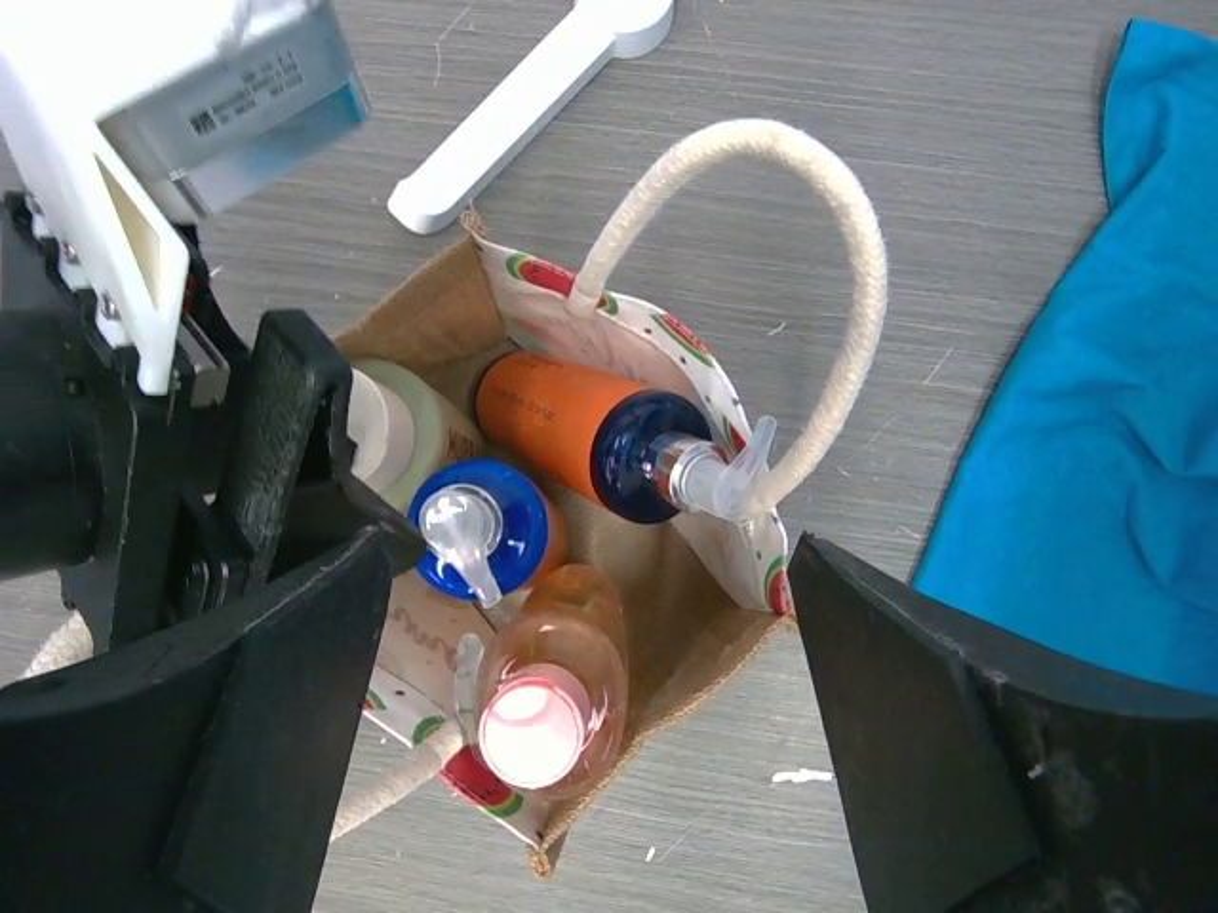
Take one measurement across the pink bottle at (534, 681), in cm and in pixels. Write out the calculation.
Actual size ≈ 5.0 cm
Edges: (480, 681), (627, 681)
Size in pixels = 627 - 480 = 147 px
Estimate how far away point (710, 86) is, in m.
0.444
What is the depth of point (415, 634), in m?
0.335
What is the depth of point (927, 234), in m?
0.428
